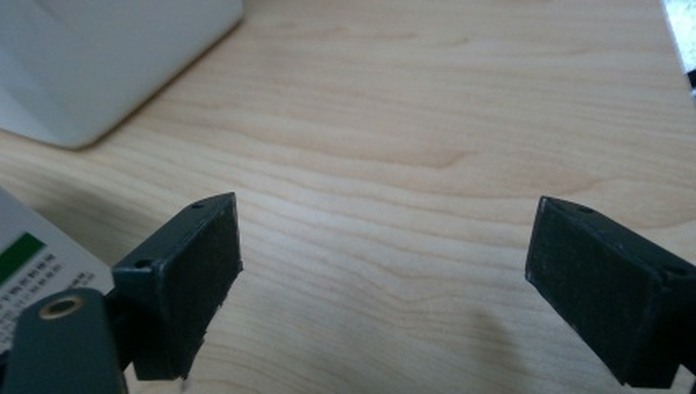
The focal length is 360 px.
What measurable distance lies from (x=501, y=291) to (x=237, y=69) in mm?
196

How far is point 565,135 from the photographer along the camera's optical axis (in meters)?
0.162

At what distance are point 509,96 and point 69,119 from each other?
219 millimetres

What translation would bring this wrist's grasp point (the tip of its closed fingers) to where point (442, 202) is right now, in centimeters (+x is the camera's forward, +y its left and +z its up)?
(3.4, -3.0, 0.4)

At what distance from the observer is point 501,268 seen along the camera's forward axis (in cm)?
12.7

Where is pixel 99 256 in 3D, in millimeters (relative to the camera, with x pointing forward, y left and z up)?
(146, 103, -25)

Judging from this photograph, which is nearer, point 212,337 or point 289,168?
point 212,337

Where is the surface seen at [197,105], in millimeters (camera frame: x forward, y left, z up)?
(206, 87, 53)

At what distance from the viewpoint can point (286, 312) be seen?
0.123m

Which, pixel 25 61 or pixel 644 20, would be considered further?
pixel 644 20

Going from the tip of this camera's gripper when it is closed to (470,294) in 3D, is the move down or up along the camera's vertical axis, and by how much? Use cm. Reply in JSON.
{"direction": "down", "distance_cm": 2.7}

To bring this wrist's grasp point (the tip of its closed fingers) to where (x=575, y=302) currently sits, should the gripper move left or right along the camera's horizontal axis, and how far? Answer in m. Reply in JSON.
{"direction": "right", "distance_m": 0.041}

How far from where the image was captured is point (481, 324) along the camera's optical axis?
0.115 metres

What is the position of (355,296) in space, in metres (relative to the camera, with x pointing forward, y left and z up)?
(0.125, -0.003, -0.035)

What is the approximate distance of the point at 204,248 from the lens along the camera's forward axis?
0.076 meters

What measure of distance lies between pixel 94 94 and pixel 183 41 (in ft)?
0.201

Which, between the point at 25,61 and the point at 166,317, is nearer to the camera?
the point at 166,317

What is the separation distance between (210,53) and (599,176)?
0.238 m

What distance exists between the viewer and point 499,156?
0.158 meters

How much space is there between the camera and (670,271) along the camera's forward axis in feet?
0.198

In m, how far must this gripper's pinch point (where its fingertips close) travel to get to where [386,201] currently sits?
0.039

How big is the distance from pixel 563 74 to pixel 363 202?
0.440 feet

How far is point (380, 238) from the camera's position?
13.9cm

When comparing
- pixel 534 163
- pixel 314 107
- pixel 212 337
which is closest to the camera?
pixel 212 337

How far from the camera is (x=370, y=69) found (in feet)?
0.690

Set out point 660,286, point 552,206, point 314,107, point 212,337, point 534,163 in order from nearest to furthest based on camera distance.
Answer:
point 660,286 < point 552,206 < point 212,337 < point 534,163 < point 314,107

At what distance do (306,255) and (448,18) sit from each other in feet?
0.646
